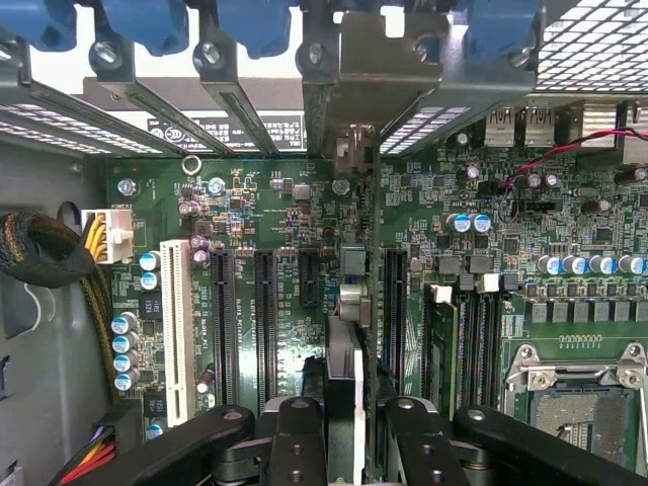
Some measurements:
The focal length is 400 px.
Operator: How distant is the surface at column 78, row 200 from the motherboard at column 272, row 203 in meters? Answer in a sentence.
Robot: distance from the motherboard at column 272, row 203 to the surface at column 78, row 200 is roughly 0.086 meters
Operator: Could you estimate how far the motherboard at column 272, row 203 is from the camera in meters? Answer in a sentence.
Robot: In camera coordinates, the motherboard at column 272, row 203 has a depth of 0.188 meters.
Operator: Estimate the distance from the camera to the surface at column 454, row 146. Use meters. Answer in a sentence.
Robot: The camera sees the surface at column 454, row 146 at a depth of 0.186 meters.
Operator: depth of the surface at column 295, row 392
Use meters. Answer in a sentence.
Robot: Seen from the camera, the surface at column 295, row 392 lies at a depth of 0.196 meters.
Operator: Could you estimate how far the surface at column 561, row 52 is from the camera in meters? Answer in a sentence.
Robot: The camera sees the surface at column 561, row 52 at a depth of 0.113 meters.
Operator: What's the distance from my viewpoint to the surface at column 320, row 195 in meters? Answer in a sentence.
Robot: The surface at column 320, row 195 lies at roughly 0.188 meters from the camera.
Operator: If I drew a straight line from the surface at column 320, row 195 to the surface at column 473, row 305, how long would it be in meters? Answer in a sentence.
Robot: The surface at column 473, row 305 lies at a distance from the surface at column 320, row 195 of about 0.090 meters.
